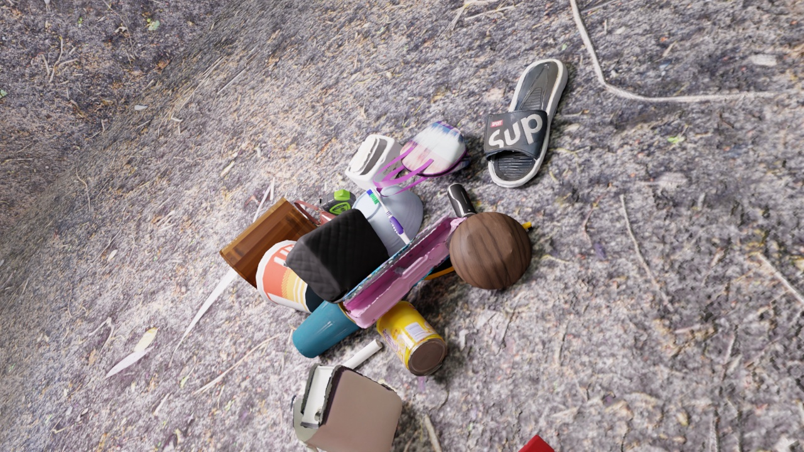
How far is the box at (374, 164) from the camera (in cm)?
114.0
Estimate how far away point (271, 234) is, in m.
1.112
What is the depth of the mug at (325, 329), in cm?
97.9
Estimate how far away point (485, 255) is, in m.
0.817
